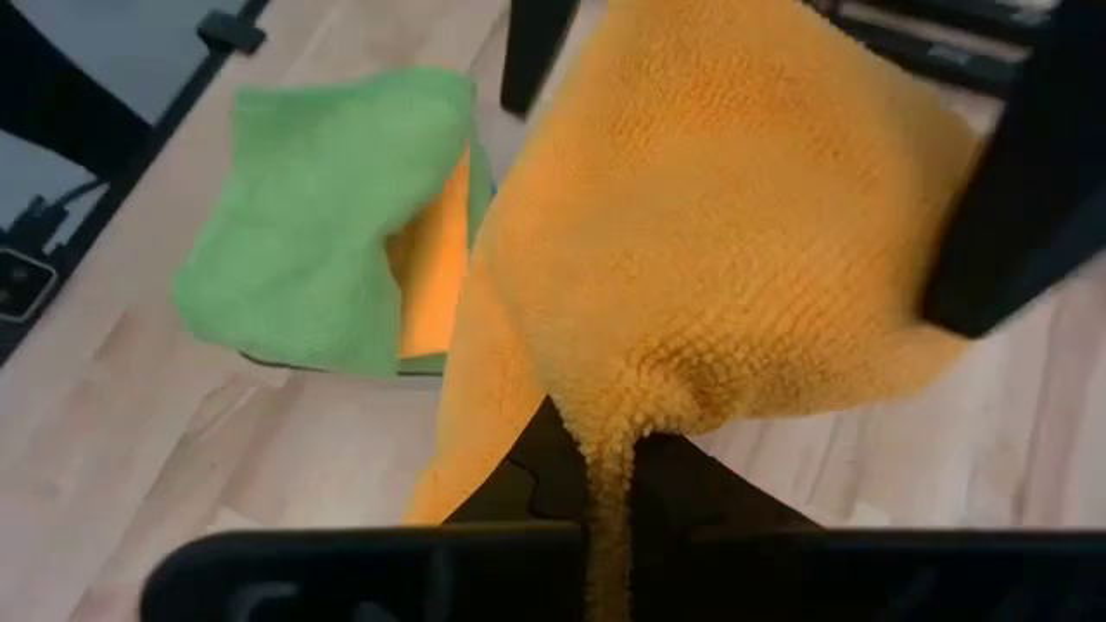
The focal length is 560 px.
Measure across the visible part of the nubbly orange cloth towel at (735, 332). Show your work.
Actual size ~ 8.4 cm
Edge pixels: (493, 203), (870, 404)
Size in pixels = sqrt((870 - 493)**2 + (404 - 203)**2) = 427 px
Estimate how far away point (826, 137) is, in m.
0.094
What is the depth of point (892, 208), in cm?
9.0
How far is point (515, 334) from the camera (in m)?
0.110
